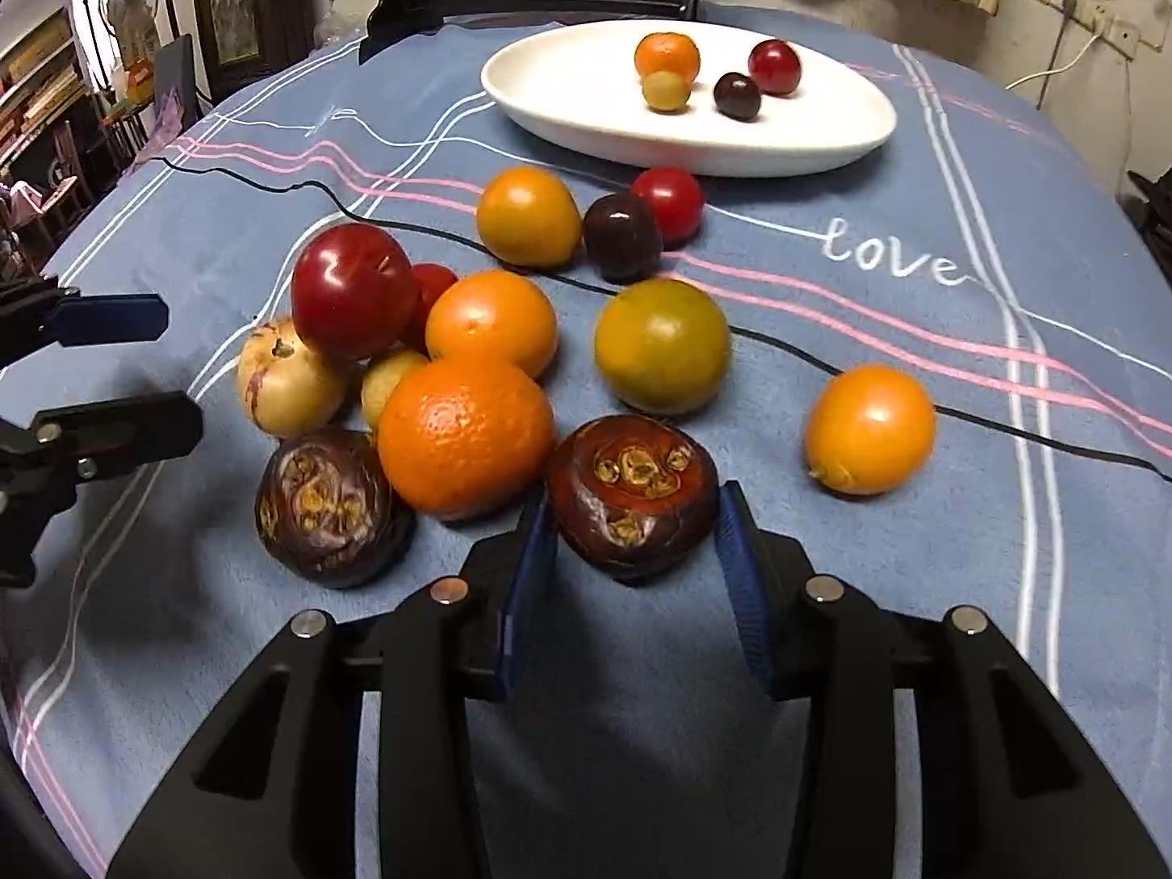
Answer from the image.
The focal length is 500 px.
Width-wise, the dark mangosteen comes in at 1.5 in.
From the viewpoint of this photo, the small orange fruit is 4.6 in away.
The distance from the camera to the dark mangosteen is 4.2 in.
In this image, the depth of the red apple is roughly 4.5 in.
